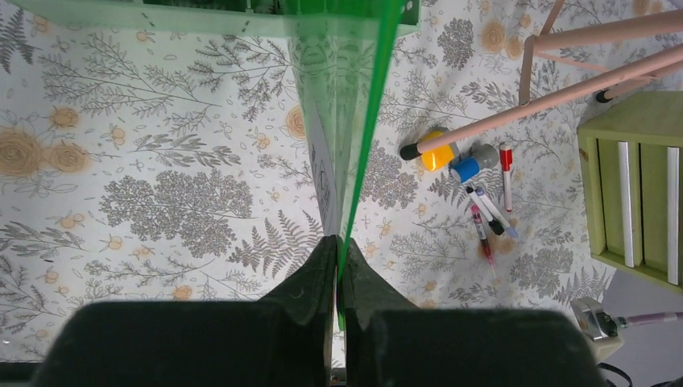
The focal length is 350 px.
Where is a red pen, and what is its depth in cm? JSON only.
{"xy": [475, 209], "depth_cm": 53.3}
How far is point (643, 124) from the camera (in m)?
0.503
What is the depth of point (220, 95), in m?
0.371
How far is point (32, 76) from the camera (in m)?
0.313
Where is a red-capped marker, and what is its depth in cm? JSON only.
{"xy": [506, 148], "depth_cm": 51.6}
